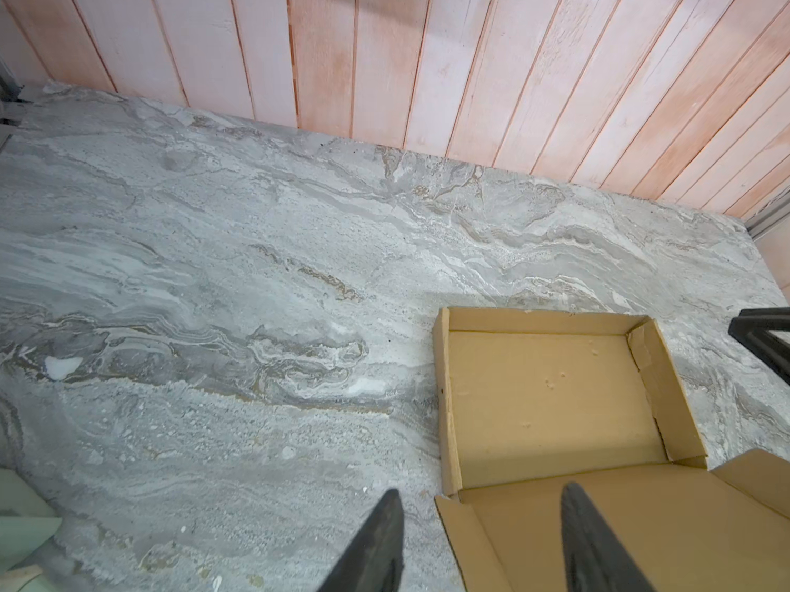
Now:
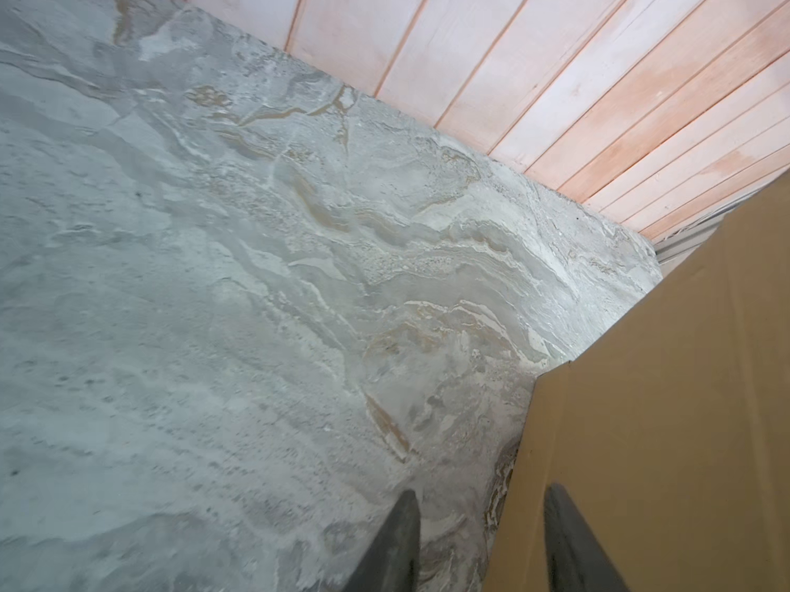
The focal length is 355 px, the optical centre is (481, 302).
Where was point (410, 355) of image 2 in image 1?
[531, 306]
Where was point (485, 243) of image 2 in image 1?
[572, 239]
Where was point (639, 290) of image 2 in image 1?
[726, 261]
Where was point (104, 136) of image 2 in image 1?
[389, 217]
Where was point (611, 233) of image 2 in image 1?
[689, 218]
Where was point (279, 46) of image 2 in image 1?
[443, 155]
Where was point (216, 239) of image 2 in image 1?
[433, 253]
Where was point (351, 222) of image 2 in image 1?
[490, 238]
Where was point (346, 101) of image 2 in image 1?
[478, 174]
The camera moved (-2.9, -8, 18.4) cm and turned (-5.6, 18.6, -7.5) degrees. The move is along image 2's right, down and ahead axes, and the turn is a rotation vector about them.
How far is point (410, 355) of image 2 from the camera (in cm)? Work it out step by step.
In image 1: (531, 306)
Lens distortion: small
With the camera's turn undone = (531, 306) rotated by (5.6, -18.6, 7.5) degrees = (416, 270)
Parallax in y = 270 − 355 = -85 px
Pixels from centre = 270 − 302 = -32 px
Depth = (focal length × move down − pixels from centre × move ahead) ÷ parallax = (355 × (-8) − (-32) × 18.4) ÷ (-85) = (-2840 − (-588.8)) ÷ (-85) = -2251.2 ÷ (-85) = 26.5 cm
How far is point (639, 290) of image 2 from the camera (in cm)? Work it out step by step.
In image 1: (726, 261)
Lens distortion: small
With the camera's turn undone = (726, 261) rotated by (5.6, -18.6, 7.5) degrees = (589, 255)
Parallax in x = 589 − 639 = -50 px
Pixels from centre = 589 − 481 = 108 px
Depth = (focal length × move right − pixels from centre × move ahead) ÷ parallax = (355 × (-2.9) − 108 × 18.4) ÷ (-50) = (-1029.5 − 1987.2) ÷ (-50) = -3016.7 ÷ (-50) = 60.3 cm
